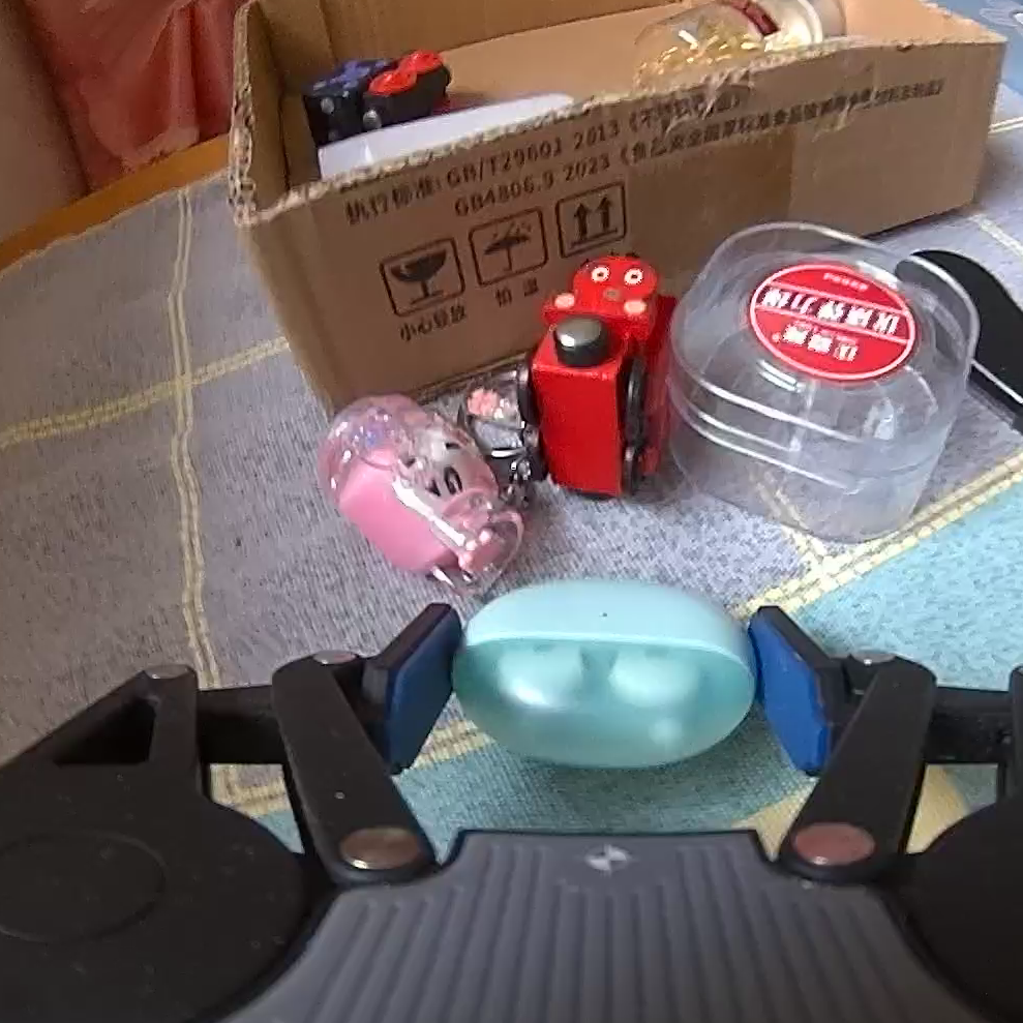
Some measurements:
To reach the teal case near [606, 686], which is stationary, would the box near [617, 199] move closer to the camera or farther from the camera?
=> Closer.
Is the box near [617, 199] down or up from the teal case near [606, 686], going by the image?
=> Up.
